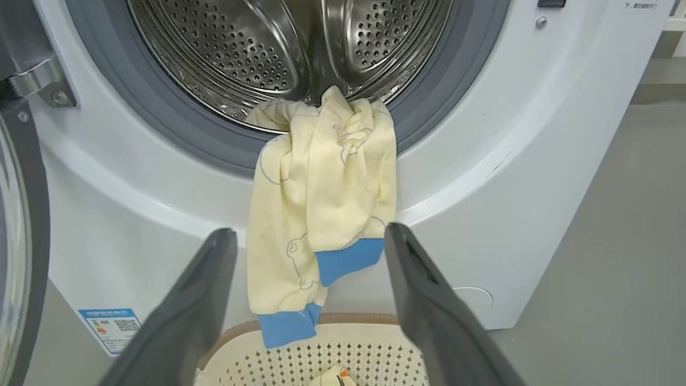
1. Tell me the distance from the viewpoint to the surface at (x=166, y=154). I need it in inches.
12.8 inches.
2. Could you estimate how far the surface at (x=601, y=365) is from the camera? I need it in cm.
52.3 centimeters.
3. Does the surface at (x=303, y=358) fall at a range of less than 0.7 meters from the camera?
Yes.
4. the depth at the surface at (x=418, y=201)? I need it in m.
0.387 meters.
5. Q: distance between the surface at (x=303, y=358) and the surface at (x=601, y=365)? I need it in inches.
15.8 inches.
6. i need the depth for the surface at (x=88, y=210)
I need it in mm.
330 millimeters.
